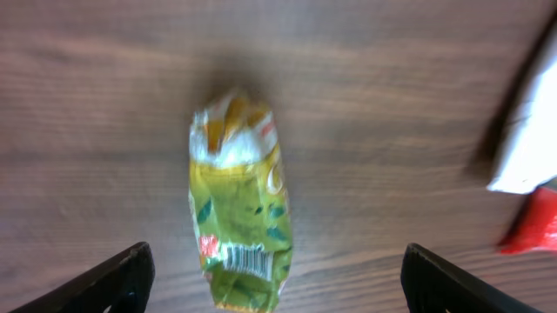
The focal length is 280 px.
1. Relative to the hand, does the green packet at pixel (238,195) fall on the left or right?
Left, judging by the image.
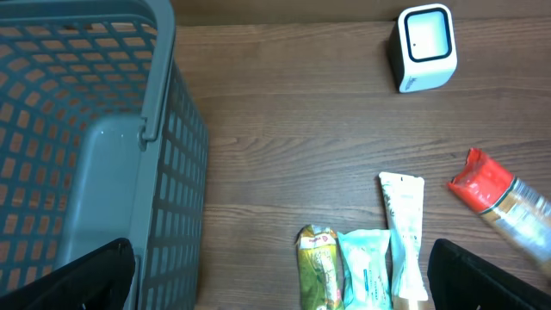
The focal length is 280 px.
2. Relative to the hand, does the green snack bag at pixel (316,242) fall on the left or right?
Right, judging by the image.
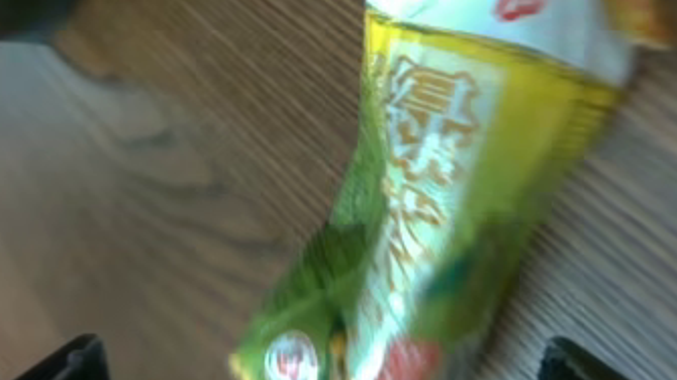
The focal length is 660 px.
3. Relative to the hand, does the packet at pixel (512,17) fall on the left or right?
Right, judging by the image.
